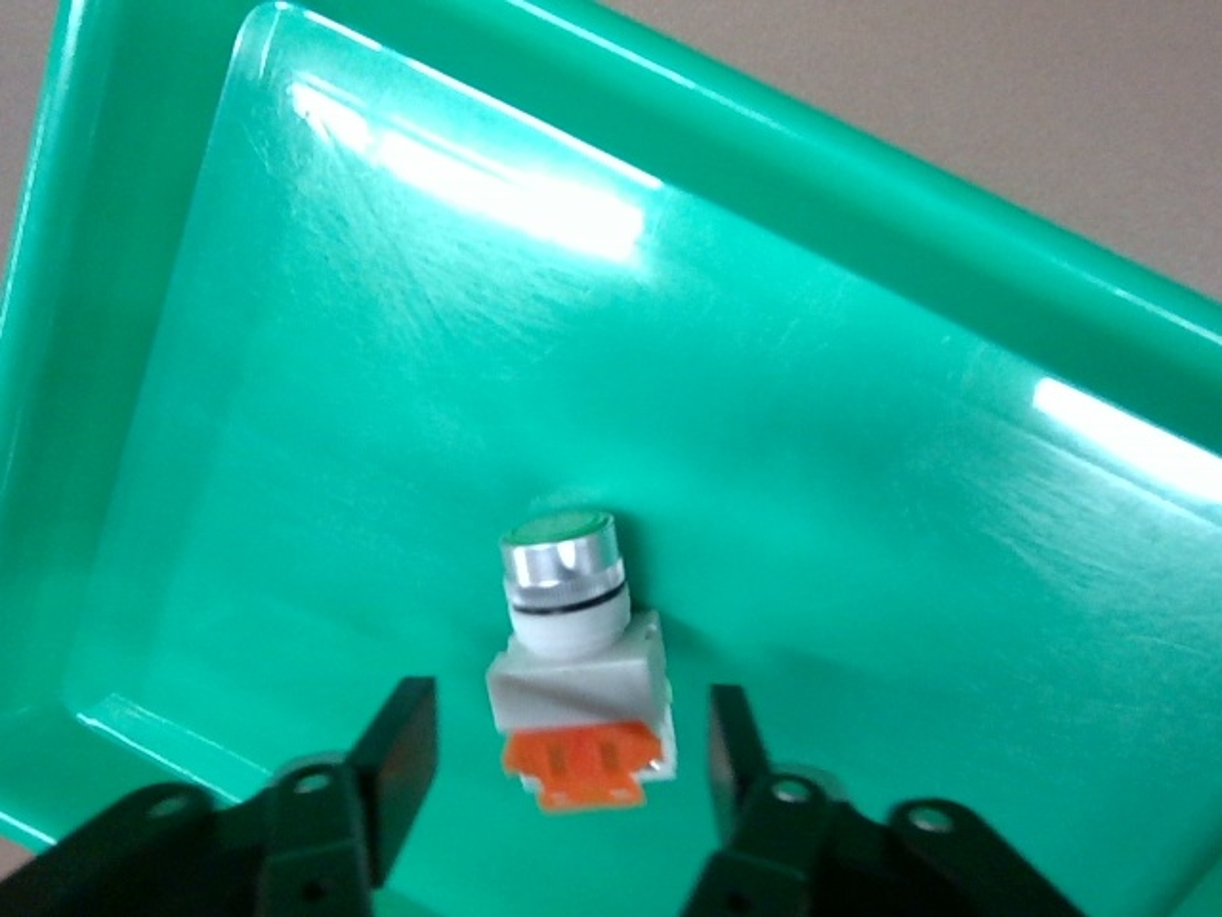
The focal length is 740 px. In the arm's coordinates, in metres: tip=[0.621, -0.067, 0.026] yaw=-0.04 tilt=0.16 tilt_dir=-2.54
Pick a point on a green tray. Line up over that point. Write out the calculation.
Green tray: at (384, 281)
Going straight down, the gripper lands at: (570, 745)
Error right in the image ~ -0.047 m
Error up in the image ~ 0.104 m
Image right, in the arm's axes = (cos(yaw), sin(yaw)) = (cos(-0.04), sin(-0.04)) = (0.999, -0.040)
Image up, in the arm's axes = (-sin(yaw), cos(yaw)) = (0.040, 0.999)
Move = error right * image right + error up * image up = -0.047 * (0.999, -0.040) + 0.104 * (0.040, 0.999) = (-0.043, 0.106) m
Target = tip + move = (0.621, -0.067) + (-0.043, 0.106) = (0.578, 0.039) m
Distance to move = sqrt((-0.043)**2 + 0.106**2) = 0.114 m
Lined up already (within 0.02 m)? 0.114 >= 0.02, so no
